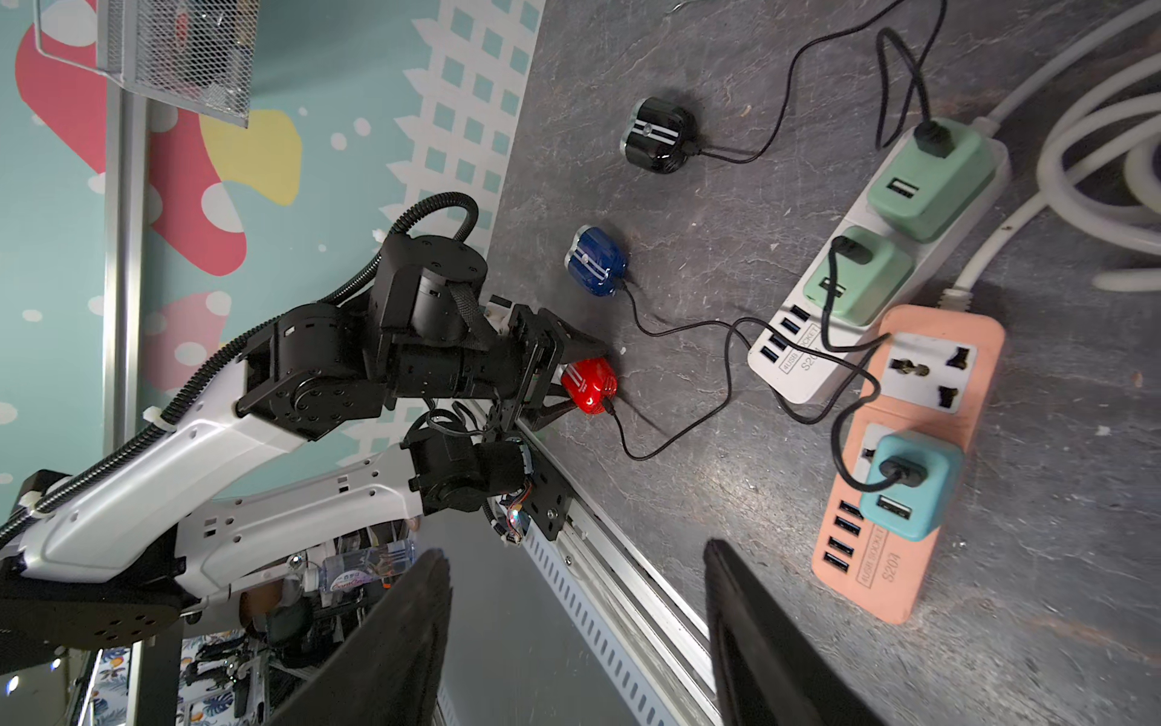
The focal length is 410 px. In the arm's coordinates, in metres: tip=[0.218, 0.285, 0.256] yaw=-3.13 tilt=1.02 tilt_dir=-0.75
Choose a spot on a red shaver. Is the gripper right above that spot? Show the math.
Red shaver: pixel (591, 385)
Where the gripper would land: (854, 493)
Gap right in the picture ~ -0.224 m
Gap up in the picture ~ 0.073 m
Picture right, in the arm's axes = (cos(yaw), sin(yaw)) = (cos(-3.13), sin(-3.13)) = (-1.000, -0.012)
Picture up, in the arm's axes = (-sin(yaw), cos(yaw)) = (0.012, -1.000)
Move = gap right * picture right + gap up * picture up = -0.224 * (-1.000, -0.012) + 0.073 * (0.012, -1.000) = (0.225, -0.070) m
New position = tip + move = (0.218, 0.285) + (0.225, -0.070) = (0.443, 0.215) m
Distance to move = sqrt(0.225**2 + (-0.070)**2) = 0.236 m
Lined up (within 0.02 m)? 0.236 >= 0.02, so no
